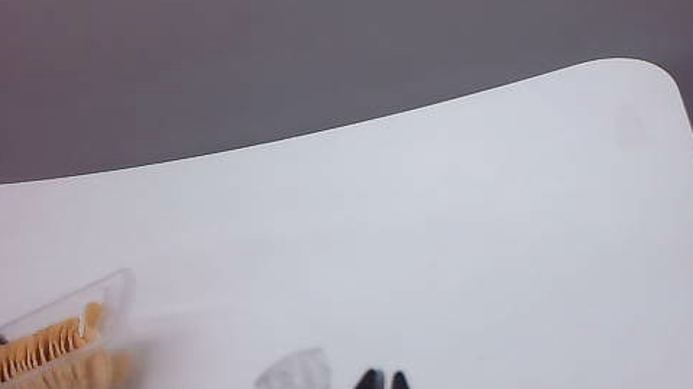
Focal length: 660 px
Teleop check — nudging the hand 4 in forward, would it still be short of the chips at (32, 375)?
yes
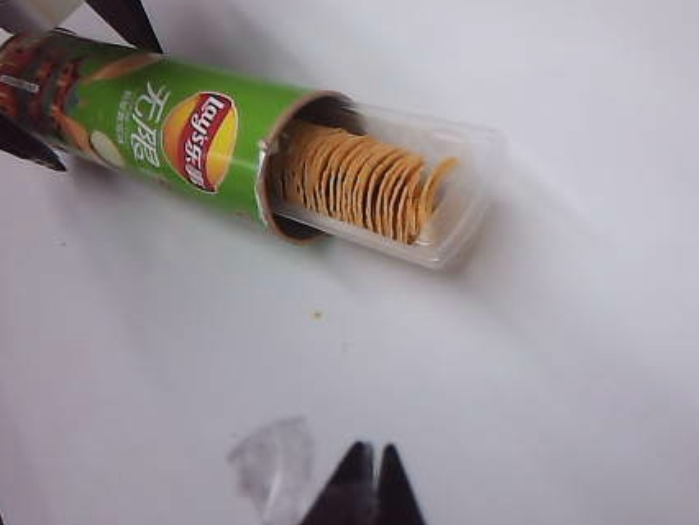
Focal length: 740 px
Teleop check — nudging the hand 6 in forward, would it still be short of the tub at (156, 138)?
yes
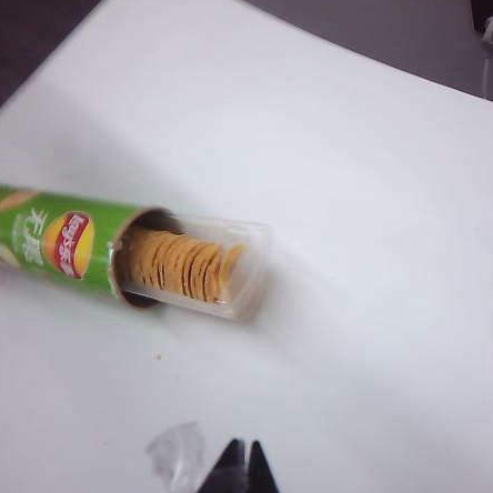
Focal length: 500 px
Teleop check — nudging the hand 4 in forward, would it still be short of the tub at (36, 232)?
yes
